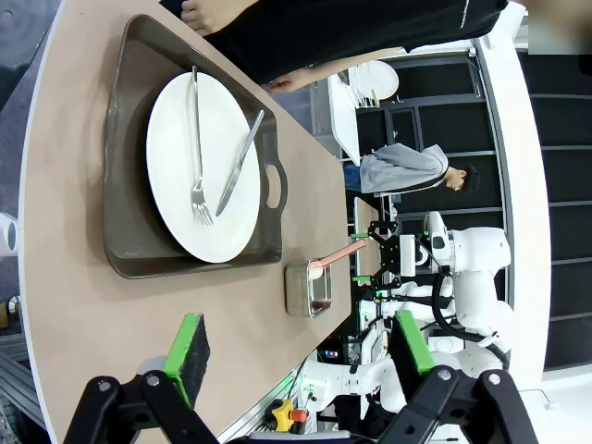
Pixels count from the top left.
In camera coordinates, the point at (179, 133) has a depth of 0.38 meters.
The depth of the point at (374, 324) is 2.18 meters.
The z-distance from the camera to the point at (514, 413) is 0.07 meters.
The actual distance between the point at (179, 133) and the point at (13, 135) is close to 0.91 meters.
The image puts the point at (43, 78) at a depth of 0.21 meters.
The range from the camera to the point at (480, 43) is 3.44 meters.
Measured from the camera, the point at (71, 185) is 0.25 meters away.
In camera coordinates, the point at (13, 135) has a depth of 0.80 meters.
